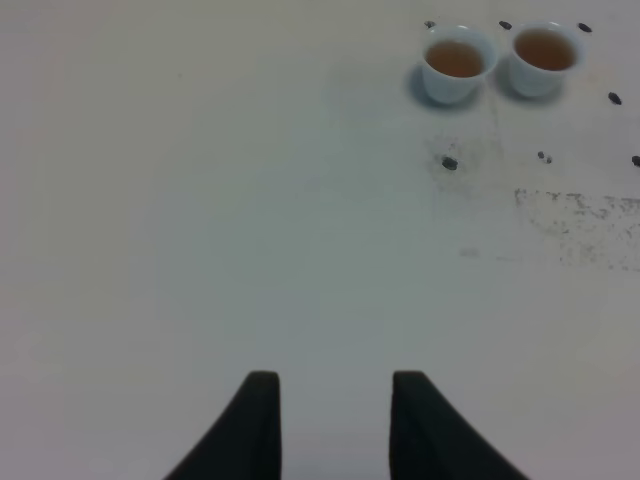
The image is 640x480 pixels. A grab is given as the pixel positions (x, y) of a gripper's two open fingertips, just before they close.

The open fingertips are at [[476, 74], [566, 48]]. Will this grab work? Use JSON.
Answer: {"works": false, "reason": "blocked"}

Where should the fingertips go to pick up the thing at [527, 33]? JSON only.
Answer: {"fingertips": [[487, 53], [583, 92]]}

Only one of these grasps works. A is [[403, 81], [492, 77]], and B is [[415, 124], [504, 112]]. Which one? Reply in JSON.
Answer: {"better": "A", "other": "slips"}

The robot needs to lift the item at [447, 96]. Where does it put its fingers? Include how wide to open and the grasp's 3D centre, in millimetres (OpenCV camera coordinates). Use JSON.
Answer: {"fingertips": [[400, 64], [499, 95]], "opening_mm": 78, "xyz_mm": [94, -124, 463]}

